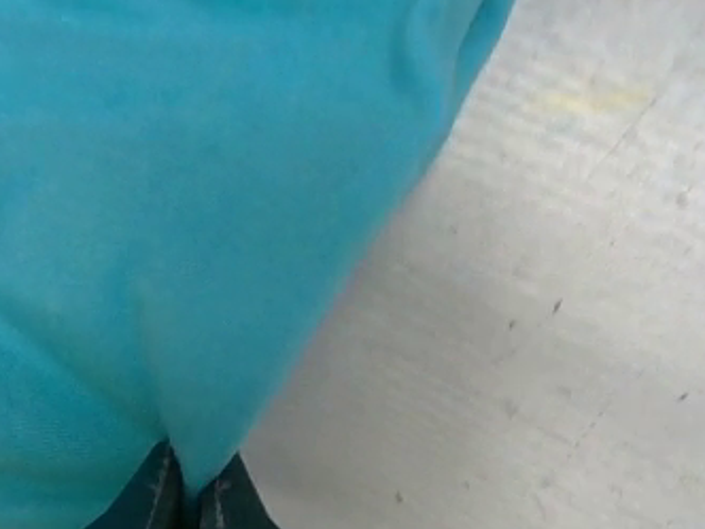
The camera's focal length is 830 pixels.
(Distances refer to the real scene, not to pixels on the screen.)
[request] how far away is point (35, 481) from point (476, 236)
[reply] ~11.5 centimetres
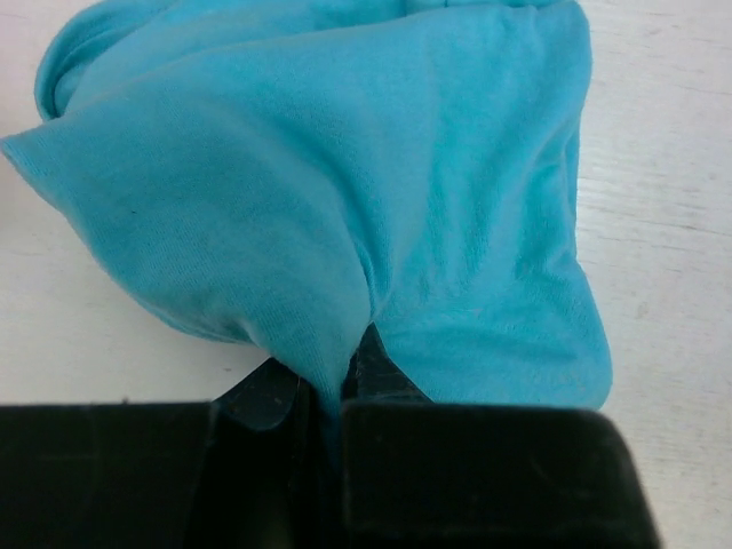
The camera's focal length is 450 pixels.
[request] how far away is point (101, 36) from point (309, 45)
[reply] ~9.2 centimetres
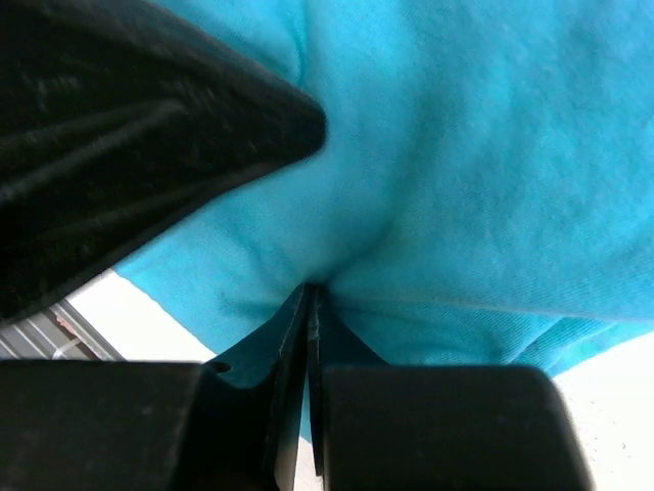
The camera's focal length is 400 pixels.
[request] how far away is point (218, 187) from point (524, 300)
[reply] ~8.2 centimetres
